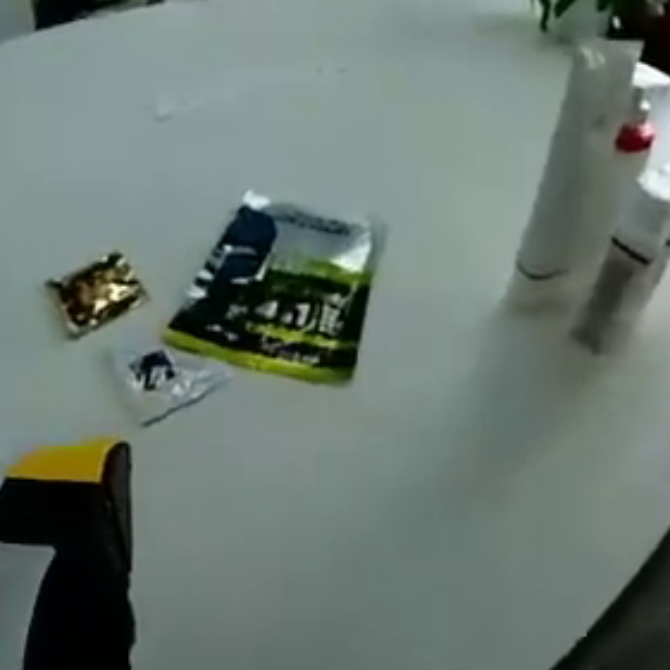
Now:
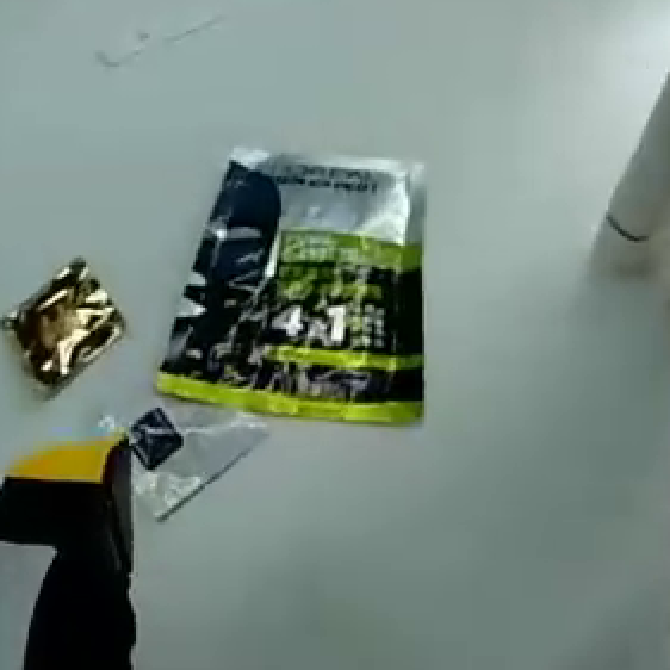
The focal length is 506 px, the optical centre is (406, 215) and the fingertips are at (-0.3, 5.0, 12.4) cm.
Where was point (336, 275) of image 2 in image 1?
[307, 285]
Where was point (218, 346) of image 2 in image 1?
[213, 319]
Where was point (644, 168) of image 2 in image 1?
[543, 223]
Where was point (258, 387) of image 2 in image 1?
[237, 348]
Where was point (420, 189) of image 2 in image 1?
[381, 237]
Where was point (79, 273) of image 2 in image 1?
[117, 261]
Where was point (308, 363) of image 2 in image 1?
[276, 337]
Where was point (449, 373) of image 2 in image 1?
[380, 358]
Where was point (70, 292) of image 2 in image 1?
[107, 271]
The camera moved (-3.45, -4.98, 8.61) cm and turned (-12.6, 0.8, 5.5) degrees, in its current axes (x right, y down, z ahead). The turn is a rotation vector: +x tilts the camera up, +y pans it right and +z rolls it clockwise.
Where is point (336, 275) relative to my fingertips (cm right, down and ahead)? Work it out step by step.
Match in image 1: (307, 285)
Lens distortion: small
Without the rotation = (307, 285) rotated by (12.6, -0.8, -5.5) degrees = (302, 183)
Disparity in y = 183 - 275 = -92 px
Pixels from centre = 183 - 215 = -32 px
Depth = (focal length × move down - pixels from centre × move ahead) / disparity = (506 × (-4.98) - (-32) × 8.61) / (-92) = (-2519.88 - (-275.52)) / (-92) = -2244.36 / (-92) = 24.4 cm
Right of the camera = (x - centre x) × depth / focal length = (336 - 406) × 24.4 / 506 = -3.4 cm
Down from the camera = (y - centre y) × depth / focal length = (275 - 215) × 24.4 / 506 = 2.9 cm
Offset = (right, down, depth) - fingertips = (-3.4, 2.9, 24.4) - (-0.3, 5.0, 12.4) = (-3.1, -2.1, 12.0) cm
If I closed now, would that point be between the fingertips? no
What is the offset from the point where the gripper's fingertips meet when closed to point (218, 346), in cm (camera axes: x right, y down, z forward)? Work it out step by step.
Match in image 1: (213, 319)
Lens distortion: significant, but it mostly cancels in the depth
Without the rotation = (213, 319) rotated by (12.6, -0.8, -5.5) degrees = (215, 225)
Disparity in y = 225 - 346 = -121 px
Pixels from centre = 225 - 215 = 10 px
Depth = (focal length × move down - pixels from centre × move ahead) / disparity = (506 × (-4.98) - 10 × 8.61) / (-121) = (-2519.88 - 86.1) / (-121) = -2605.98 / (-121) = 21.5 cm
Right of the camera ≈ -8.7 cm
Down from the camera ≈ 6.1 cm
Offset = (right, down, depth) - fingertips = (-8.7, 6.1, 21.5) - (-0.3, 5.0, 12.4) = (-8.4, 1.1, 9.1) cm
If I closed now, would that point be between the fingertips? no
